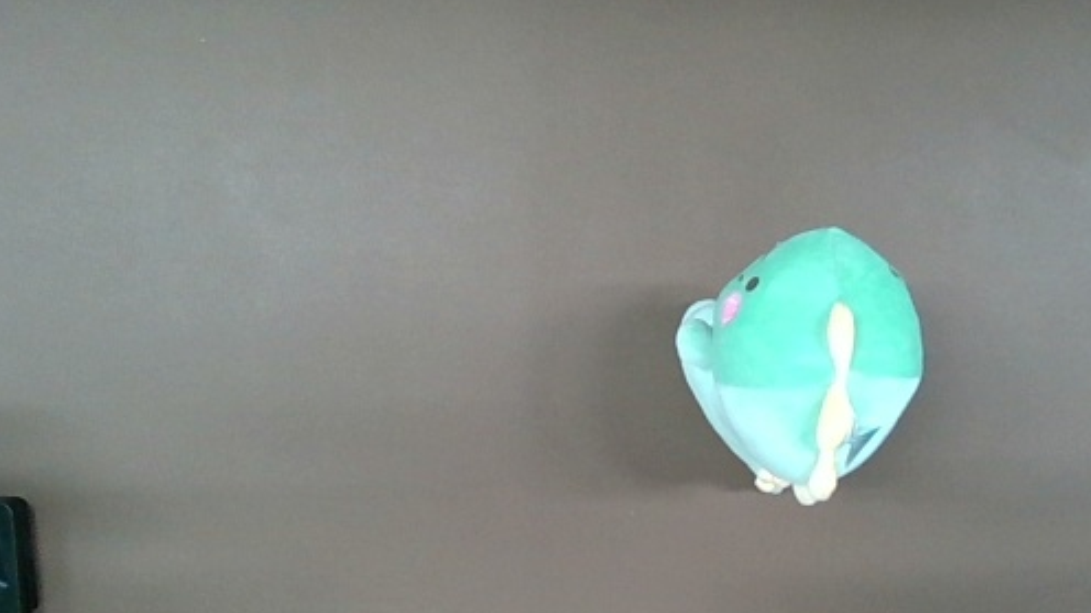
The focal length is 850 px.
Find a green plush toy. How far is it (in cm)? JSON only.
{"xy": [803, 357], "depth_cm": 39.0}
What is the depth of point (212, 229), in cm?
56.8
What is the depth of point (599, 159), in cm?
55.6
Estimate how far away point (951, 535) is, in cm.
58.2
